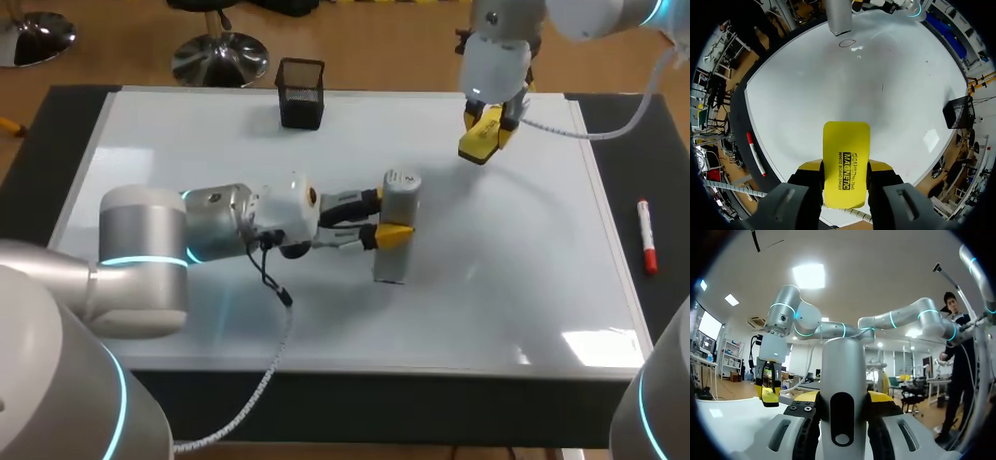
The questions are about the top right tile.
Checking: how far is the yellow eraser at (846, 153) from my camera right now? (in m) 0.09m.
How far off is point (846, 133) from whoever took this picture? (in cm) 10cm.
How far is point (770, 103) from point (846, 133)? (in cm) 23cm.
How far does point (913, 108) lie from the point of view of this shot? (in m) 0.20m.
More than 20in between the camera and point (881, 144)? No.
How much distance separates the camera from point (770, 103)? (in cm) 21cm.
